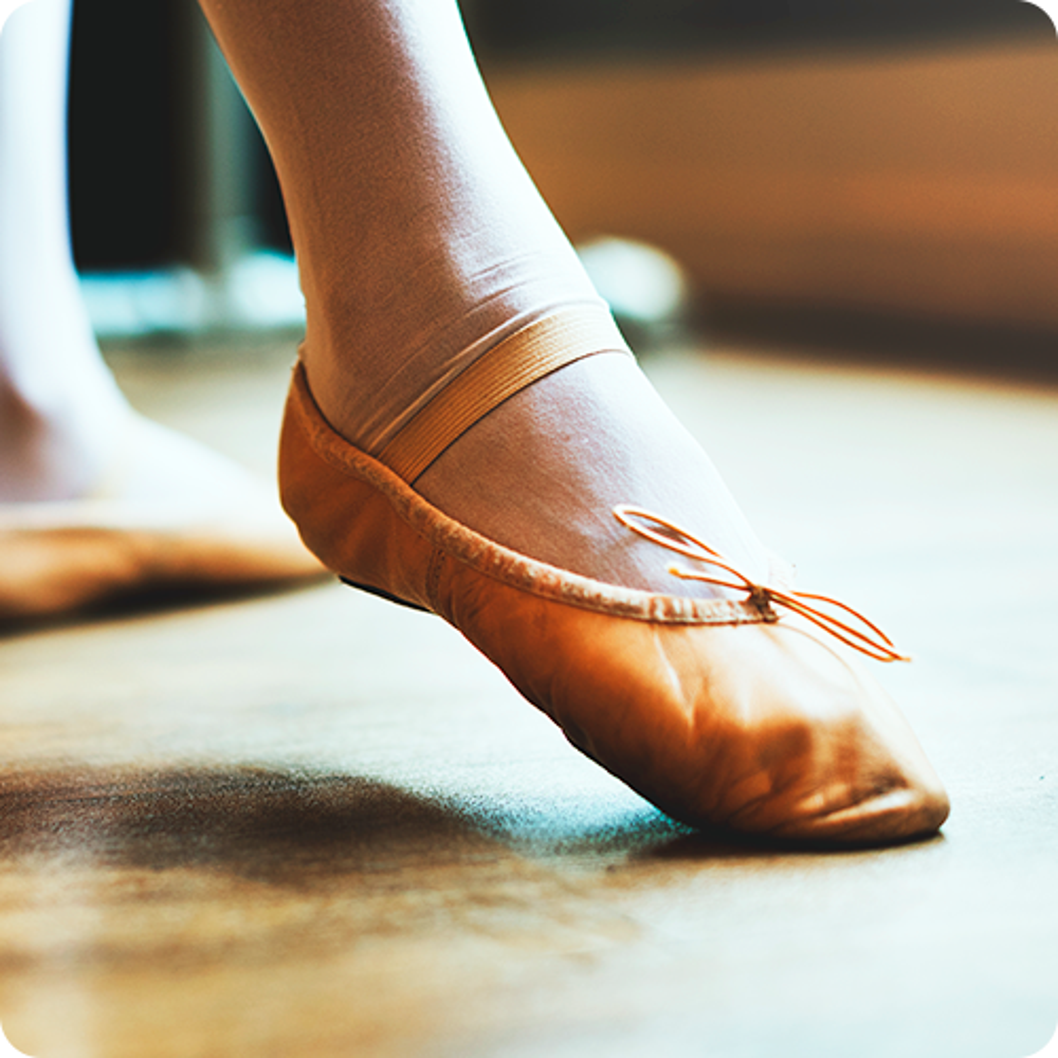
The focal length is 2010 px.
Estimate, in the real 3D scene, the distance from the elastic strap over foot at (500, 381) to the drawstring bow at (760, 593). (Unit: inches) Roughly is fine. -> 4 inches.
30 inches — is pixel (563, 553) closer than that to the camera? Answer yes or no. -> Yes.
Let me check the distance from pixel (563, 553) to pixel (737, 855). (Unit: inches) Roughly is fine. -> 4 inches.
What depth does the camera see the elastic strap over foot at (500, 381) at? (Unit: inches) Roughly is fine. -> 23 inches.
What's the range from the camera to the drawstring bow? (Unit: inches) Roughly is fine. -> 21 inches.
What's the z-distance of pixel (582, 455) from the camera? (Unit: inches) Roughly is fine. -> 22 inches.
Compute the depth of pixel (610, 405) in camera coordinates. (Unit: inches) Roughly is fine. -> 23 inches.
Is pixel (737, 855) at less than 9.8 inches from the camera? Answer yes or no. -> No.
